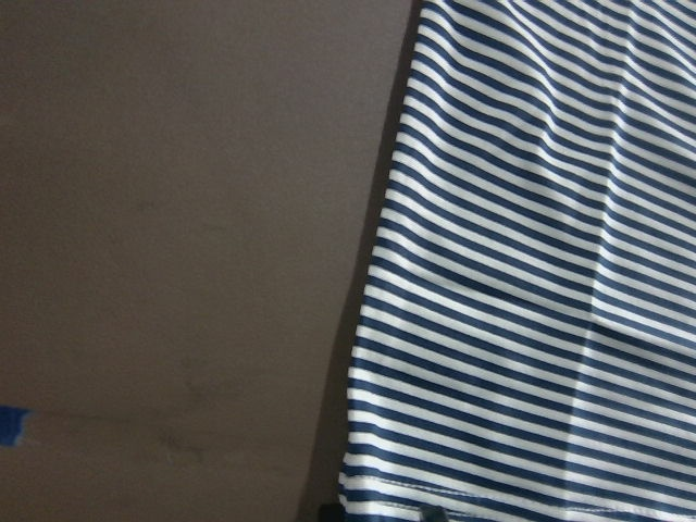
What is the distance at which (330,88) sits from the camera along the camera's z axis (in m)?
0.170

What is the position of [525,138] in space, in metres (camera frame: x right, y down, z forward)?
(0.067, -0.047, 0.190)

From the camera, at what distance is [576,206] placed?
194 millimetres

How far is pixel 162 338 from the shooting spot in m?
0.152

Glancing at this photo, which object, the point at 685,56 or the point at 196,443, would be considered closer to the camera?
the point at 196,443

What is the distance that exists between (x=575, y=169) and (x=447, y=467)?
0.121 m

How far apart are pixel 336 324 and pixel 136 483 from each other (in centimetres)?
7.6

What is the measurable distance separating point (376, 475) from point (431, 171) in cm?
10.5

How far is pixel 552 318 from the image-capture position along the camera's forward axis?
19.0 cm

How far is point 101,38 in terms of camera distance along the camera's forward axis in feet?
0.496

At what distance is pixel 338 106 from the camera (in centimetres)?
17.0

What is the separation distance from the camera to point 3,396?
0.460 feet

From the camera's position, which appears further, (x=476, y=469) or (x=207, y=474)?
(x=476, y=469)

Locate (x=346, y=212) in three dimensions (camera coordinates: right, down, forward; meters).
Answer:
(-0.001, -0.017, 0.170)

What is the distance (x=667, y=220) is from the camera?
0.686 feet

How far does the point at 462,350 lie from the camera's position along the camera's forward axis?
178 millimetres

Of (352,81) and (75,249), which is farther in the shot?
(352,81)

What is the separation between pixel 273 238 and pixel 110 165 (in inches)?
2.07

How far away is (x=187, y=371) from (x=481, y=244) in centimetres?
10.9

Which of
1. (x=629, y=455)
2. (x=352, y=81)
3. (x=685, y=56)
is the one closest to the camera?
(x=352, y=81)

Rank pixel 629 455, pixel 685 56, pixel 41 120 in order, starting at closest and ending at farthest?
pixel 41 120 < pixel 629 455 < pixel 685 56

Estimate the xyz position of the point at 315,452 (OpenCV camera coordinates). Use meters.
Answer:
(-0.011, 0.061, 0.163)

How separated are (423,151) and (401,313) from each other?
0.057 meters
